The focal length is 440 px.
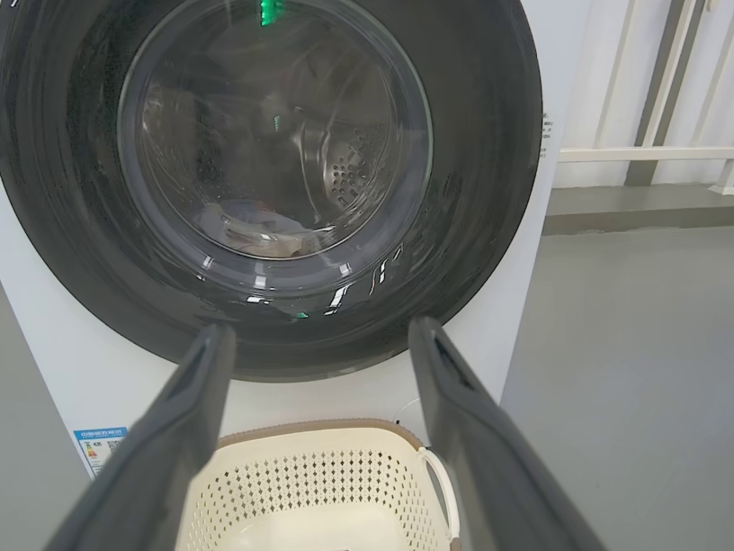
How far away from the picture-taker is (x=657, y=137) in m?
1.405

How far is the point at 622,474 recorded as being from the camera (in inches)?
25.20

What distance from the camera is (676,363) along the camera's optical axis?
85.2cm

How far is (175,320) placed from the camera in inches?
16.96

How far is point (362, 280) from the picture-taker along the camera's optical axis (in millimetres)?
472

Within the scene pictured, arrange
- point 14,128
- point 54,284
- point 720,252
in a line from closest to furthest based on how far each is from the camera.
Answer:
point 14,128, point 54,284, point 720,252

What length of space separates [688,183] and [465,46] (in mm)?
1562

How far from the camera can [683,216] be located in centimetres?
137.9

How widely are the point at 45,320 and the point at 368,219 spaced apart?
0.359 meters

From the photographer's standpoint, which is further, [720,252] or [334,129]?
[720,252]

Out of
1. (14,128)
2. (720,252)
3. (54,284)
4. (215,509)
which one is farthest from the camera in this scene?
(720,252)

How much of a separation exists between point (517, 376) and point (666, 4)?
1204mm

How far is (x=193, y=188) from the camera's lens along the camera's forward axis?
0.425m

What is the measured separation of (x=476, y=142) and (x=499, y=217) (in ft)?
0.250

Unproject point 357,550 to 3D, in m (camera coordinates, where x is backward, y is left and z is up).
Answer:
(-0.537, 0.012, -0.332)

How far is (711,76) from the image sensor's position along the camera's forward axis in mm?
1318

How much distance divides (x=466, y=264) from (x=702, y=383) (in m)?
0.647

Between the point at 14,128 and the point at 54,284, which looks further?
the point at 54,284

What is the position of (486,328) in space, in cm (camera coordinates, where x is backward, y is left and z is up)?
(-55.2, -14.5, -6.5)

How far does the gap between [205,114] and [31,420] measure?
2.021 feet

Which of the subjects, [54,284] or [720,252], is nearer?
[54,284]

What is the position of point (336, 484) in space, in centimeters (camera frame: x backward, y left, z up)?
(-57.4, 4.0, -27.1)

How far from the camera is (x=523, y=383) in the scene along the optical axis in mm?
794
